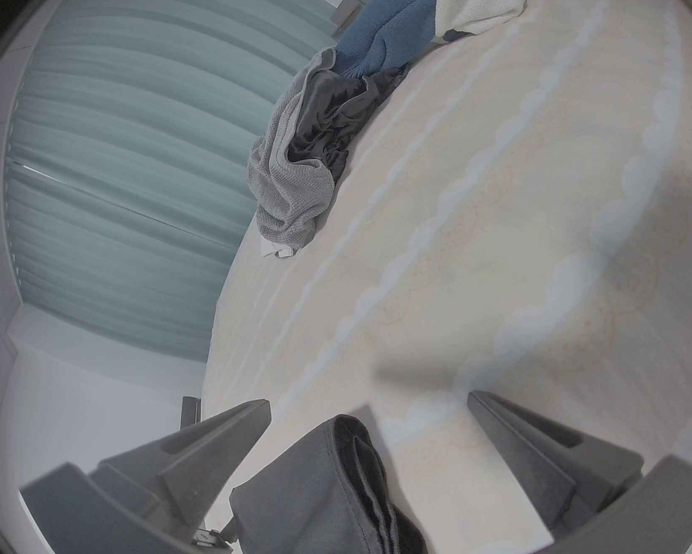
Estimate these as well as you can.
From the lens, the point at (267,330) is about 29.5 centimeters away.
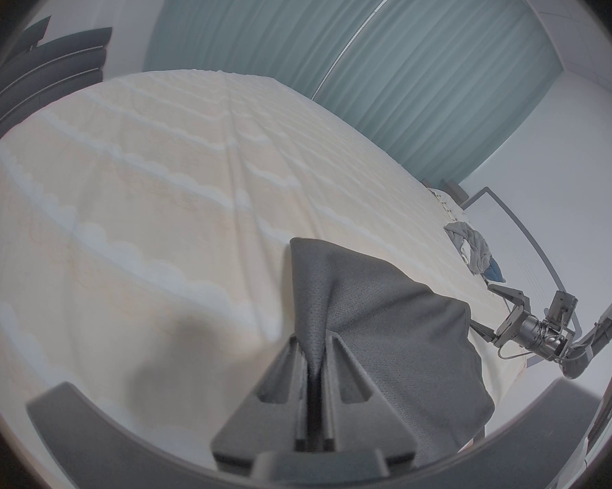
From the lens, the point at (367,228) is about 23.7 centimeters away.
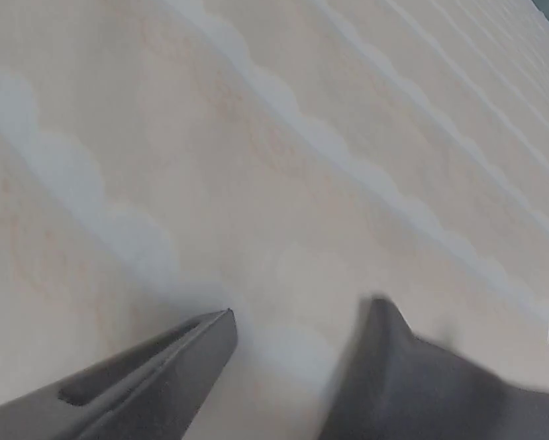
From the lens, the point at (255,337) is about 10.1 centimeters away.
